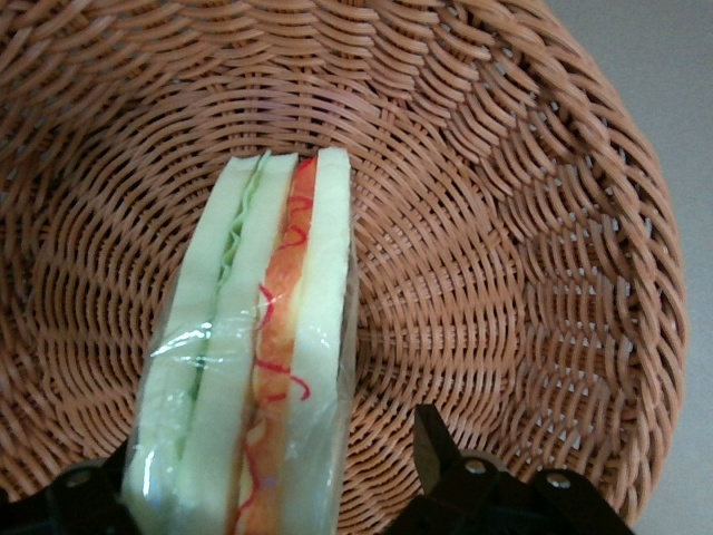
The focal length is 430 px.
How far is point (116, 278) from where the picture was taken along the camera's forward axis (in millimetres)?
185

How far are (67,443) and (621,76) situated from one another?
0.29m

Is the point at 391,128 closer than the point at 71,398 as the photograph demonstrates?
Yes

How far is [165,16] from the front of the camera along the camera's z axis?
5.71 inches

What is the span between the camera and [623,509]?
152 mm

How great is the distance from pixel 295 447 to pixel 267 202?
7.4cm

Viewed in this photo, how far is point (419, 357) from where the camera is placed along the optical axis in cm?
18.6

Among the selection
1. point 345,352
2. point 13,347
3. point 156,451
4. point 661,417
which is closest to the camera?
point 156,451

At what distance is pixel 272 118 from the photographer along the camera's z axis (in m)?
0.17

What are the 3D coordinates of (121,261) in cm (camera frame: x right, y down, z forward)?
(-10.2, -0.5, 18.4)

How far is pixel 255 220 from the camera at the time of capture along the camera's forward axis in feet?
0.44

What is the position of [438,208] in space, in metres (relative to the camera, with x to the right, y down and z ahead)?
(0.031, -0.026, 0.172)

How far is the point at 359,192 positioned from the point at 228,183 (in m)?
0.05

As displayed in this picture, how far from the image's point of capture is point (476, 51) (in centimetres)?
13.4

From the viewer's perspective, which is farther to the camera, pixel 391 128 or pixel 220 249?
pixel 391 128

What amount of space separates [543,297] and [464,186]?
55 millimetres

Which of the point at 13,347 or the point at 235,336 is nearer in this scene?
the point at 235,336

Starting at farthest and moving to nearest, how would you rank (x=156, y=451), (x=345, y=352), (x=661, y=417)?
1. (x=661, y=417)
2. (x=345, y=352)
3. (x=156, y=451)

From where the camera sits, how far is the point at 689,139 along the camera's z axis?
183 millimetres

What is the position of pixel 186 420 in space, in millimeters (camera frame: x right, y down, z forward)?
(-41, 35, 102)

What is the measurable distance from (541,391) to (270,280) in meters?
0.13

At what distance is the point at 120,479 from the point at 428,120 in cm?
15.2

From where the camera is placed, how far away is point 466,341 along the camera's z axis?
0.604 ft
